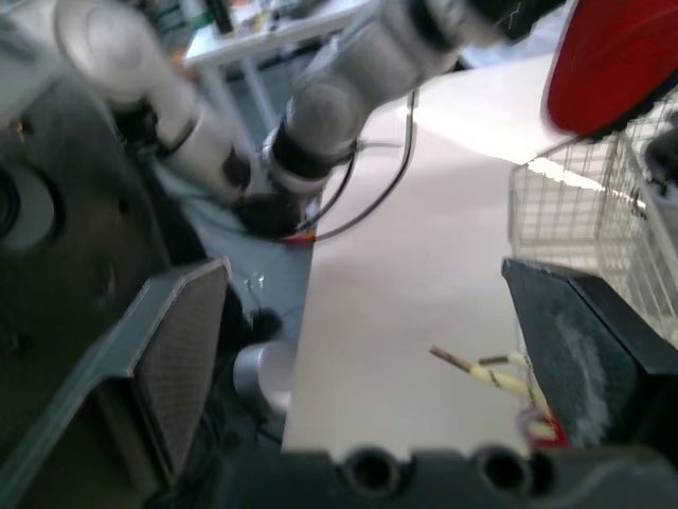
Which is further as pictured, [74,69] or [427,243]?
[427,243]

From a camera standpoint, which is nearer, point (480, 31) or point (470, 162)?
point (480, 31)

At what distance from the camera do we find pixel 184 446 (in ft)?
0.240

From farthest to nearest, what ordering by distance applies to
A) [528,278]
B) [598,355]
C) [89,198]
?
[89,198], [528,278], [598,355]

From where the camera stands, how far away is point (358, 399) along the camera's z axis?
1.079 ft

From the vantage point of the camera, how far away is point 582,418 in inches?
2.78

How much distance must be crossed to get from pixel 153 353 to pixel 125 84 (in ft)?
0.913

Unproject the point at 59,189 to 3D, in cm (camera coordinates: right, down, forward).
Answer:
(-15.0, -3.5, 22.1)

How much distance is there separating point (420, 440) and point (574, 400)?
247 millimetres

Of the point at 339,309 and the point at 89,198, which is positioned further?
the point at 339,309

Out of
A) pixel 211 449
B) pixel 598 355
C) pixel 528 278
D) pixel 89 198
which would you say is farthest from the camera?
pixel 211 449

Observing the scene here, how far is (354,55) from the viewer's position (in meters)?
0.292

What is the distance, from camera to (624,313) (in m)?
0.067

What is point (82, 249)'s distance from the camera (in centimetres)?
23.0

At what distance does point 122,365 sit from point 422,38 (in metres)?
0.282

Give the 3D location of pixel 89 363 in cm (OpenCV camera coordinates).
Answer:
(-3.7, 1.6, 6.1)

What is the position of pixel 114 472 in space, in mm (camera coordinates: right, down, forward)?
(-33, 32, 60)

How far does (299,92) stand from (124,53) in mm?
121

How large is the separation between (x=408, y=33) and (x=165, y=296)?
0.873ft

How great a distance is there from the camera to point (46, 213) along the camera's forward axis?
0.698 ft

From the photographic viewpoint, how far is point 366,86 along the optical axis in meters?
0.303

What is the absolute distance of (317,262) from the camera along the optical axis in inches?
17.11
